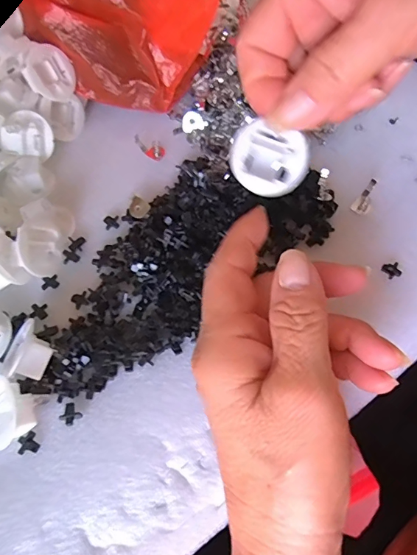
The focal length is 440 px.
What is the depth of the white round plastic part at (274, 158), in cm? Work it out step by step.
Opposite edges: (228, 158), (310, 158)
True size ≈ 3.7 cm
Size in the image = 310 − 228 = 82 px
Distance from the camera = focal length × true size ÷ size in the image = 440 × 3.7 ÷ 82 = 19.9 cm
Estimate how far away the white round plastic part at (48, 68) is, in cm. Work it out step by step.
Opposite edges: (49, 44), (49, 100)
True size ≈ 3.6 cm
Size in the image = 100 − 44 = 56 px
Distance from the camera = focal length × true size ÷ size in the image = 440 × 3.6 ÷ 56 = 28.3 cm
